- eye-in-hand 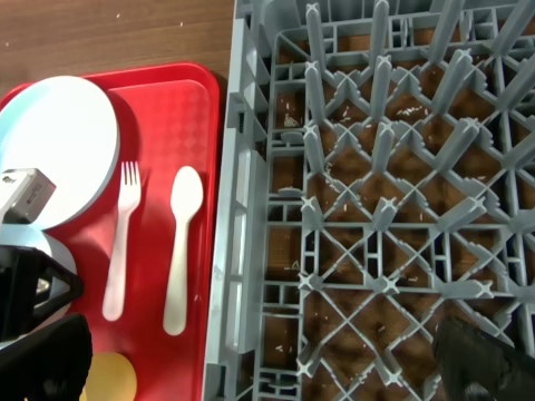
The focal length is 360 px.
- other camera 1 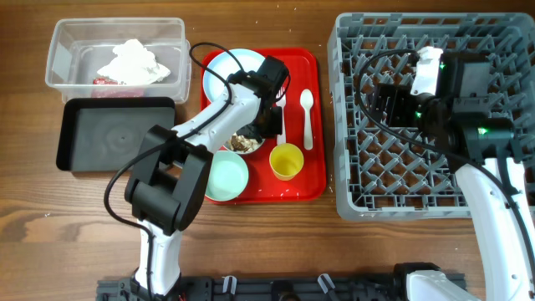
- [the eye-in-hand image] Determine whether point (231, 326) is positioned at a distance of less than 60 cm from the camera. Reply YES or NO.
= YES.
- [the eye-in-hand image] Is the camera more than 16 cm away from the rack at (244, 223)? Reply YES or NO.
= YES.
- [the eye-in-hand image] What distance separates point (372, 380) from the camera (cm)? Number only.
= 28.0
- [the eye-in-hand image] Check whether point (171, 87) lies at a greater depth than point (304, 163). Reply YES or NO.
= YES.
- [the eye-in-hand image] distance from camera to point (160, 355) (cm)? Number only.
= 32.8
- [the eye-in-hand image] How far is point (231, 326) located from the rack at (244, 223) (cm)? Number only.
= 7.5
